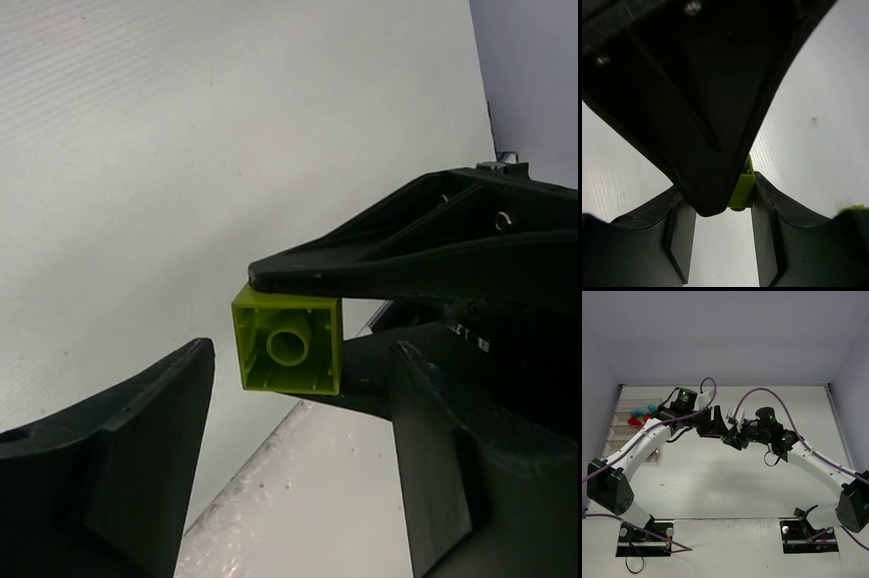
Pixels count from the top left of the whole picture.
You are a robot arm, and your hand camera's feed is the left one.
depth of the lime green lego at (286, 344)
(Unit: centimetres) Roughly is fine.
15

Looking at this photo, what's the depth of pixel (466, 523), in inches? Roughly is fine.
3

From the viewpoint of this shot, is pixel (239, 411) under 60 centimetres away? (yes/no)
Yes

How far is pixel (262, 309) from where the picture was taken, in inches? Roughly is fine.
6

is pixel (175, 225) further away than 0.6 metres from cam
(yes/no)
No

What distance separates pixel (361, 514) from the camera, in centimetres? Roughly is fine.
57

